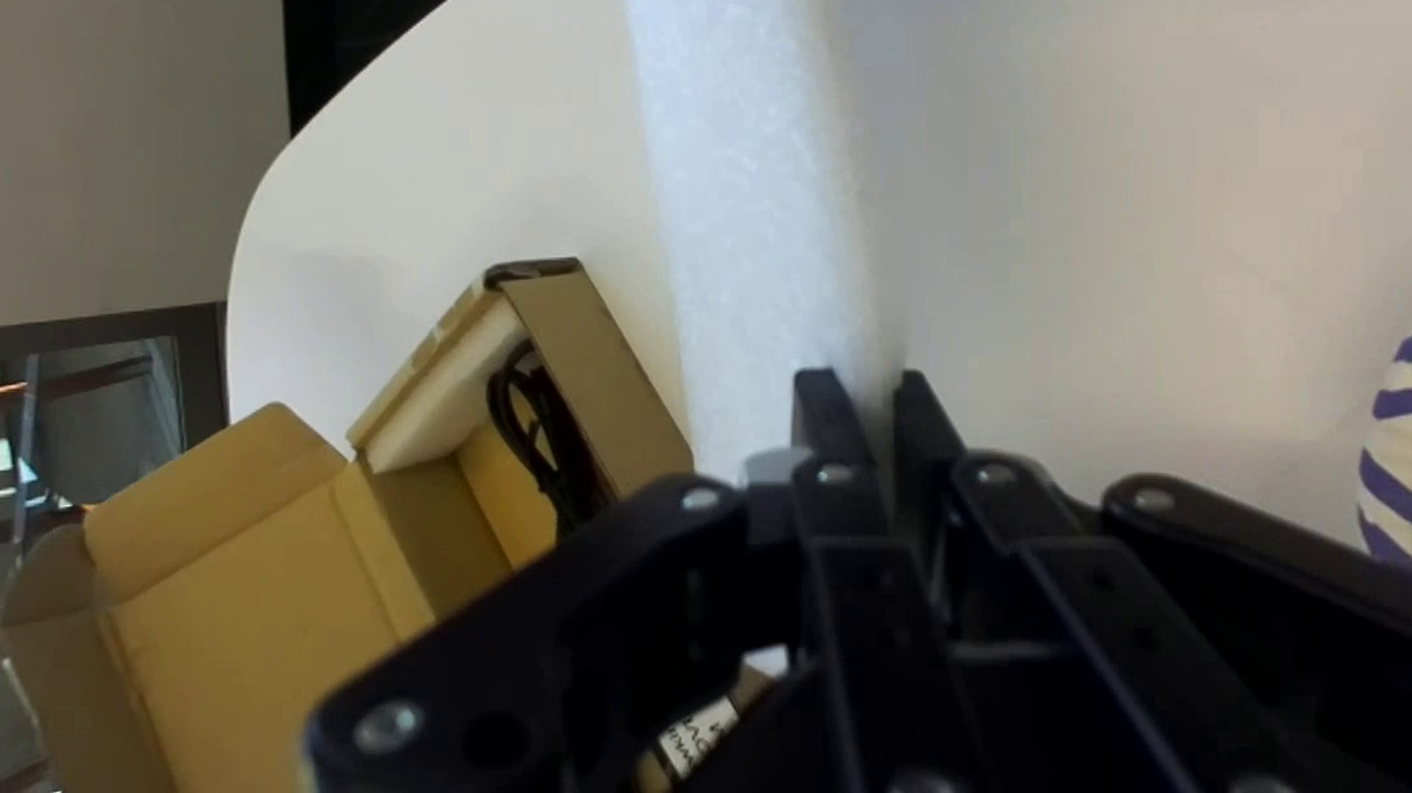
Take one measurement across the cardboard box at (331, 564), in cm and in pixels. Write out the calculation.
Physical size: about 26.0 cm
Edge pixels: (45, 737), (645, 377)
Size in pixels = sqrt((645 - 45)^2 + (737 - 377)^2) = 700 px
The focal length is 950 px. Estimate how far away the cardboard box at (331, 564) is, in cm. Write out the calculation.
Depth = focal length * physical size / size in pixels = 950 * 26.0 / 700 = 35.3 cm
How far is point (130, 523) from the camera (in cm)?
39.0
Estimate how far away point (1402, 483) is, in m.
0.181
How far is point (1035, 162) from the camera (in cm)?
25.3
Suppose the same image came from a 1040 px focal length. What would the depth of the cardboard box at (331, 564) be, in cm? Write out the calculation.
Depth = focal length * physical size / size in pixels = 1040 * 26.0 / 700 = 38.6 cm
